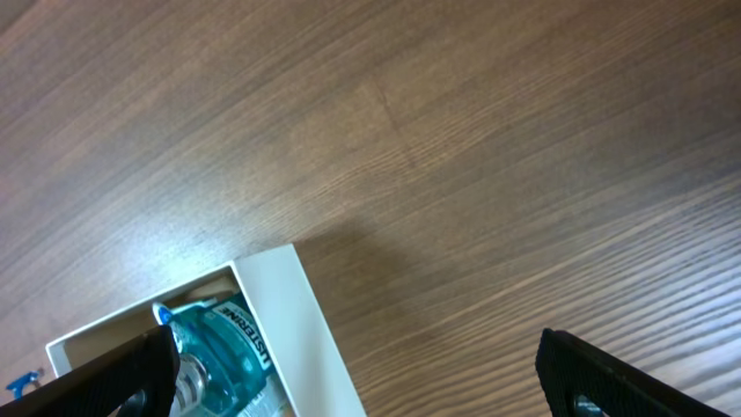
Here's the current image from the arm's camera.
**Question:** Left or right of the claw is the mouthwash bottle at (227, 383)?
**Answer:** left

**Question:** Self-check: in my camera frame, up or down to aim at the mouthwash bottle at (227, 383)?
**Answer:** down

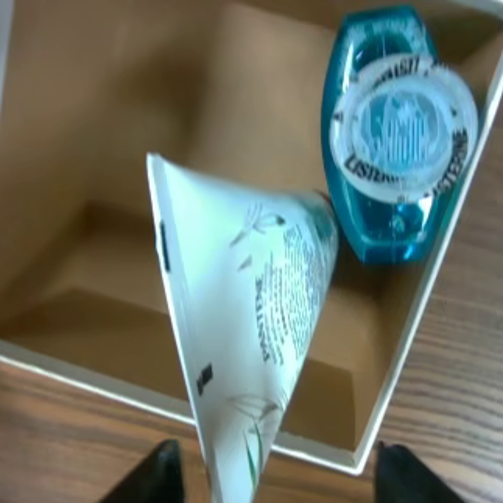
**Question:** Left or right of the claw is the bottle at (399, 109)?
**Answer:** right

**Question:** Self-check: in my camera frame, up or down to aim at the bottle at (399, 109)?
**Answer:** up

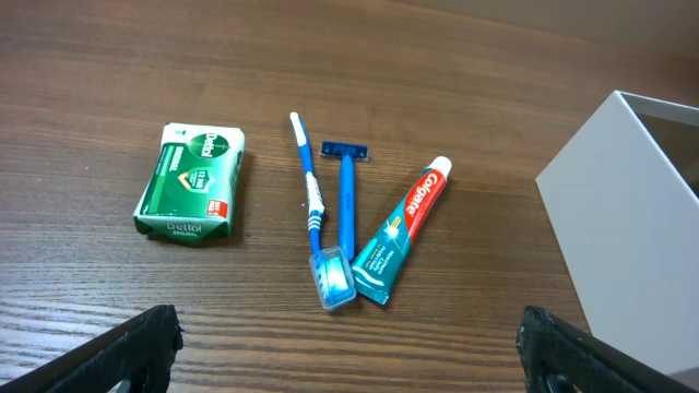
**Question:** Left or right of the claw is the toothpaste tube at (377, 263)?
**Answer:** right

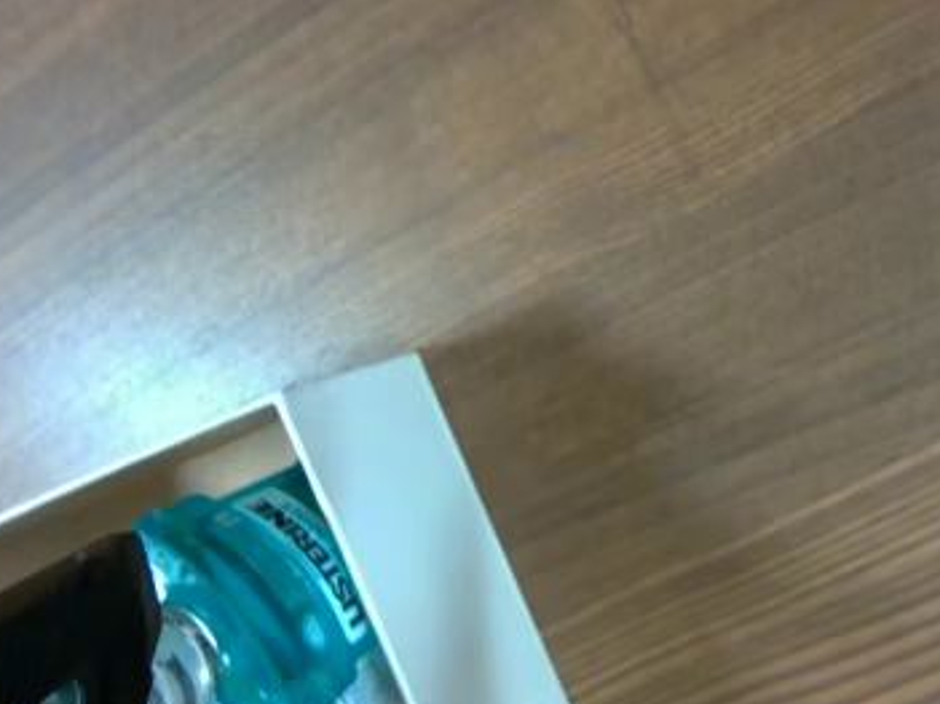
**Question:** Left or right of the claw is the mouthwash bottle at (266, 649)?
**Answer:** left

